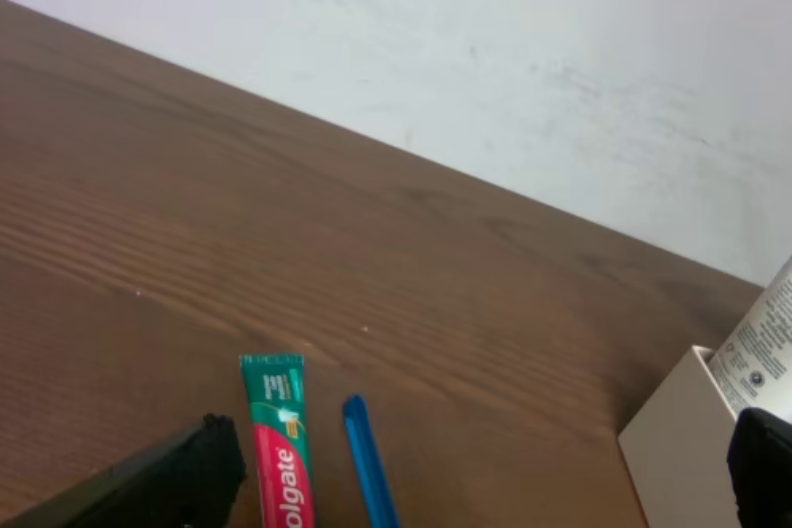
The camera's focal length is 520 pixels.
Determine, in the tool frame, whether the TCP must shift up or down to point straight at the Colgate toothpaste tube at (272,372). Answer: Down
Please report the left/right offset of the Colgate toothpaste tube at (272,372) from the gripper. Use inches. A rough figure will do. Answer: 4 inches left
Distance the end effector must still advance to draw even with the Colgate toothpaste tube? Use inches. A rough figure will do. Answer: About 6 inches
